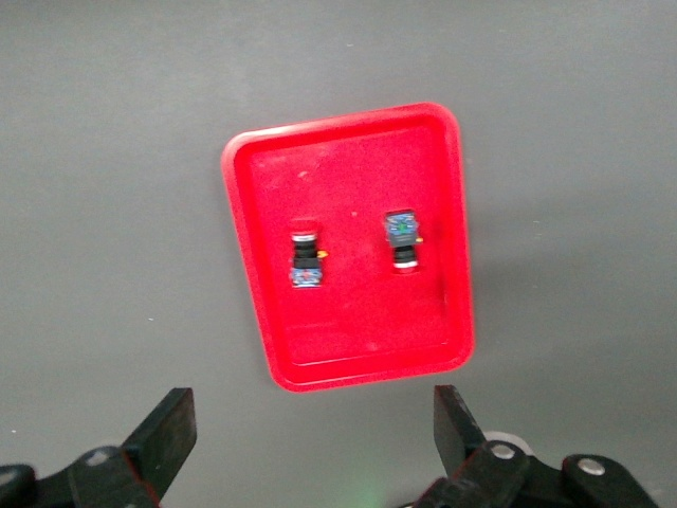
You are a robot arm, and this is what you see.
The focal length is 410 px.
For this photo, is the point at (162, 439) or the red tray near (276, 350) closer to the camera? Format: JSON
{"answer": "point at (162, 439)"}

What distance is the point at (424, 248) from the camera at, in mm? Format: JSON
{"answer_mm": 512}

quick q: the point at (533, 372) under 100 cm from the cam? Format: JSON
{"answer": true}

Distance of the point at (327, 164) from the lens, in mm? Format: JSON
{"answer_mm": 480}

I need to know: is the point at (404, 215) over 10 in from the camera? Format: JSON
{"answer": true}

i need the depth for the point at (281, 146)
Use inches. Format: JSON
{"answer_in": 18.5}

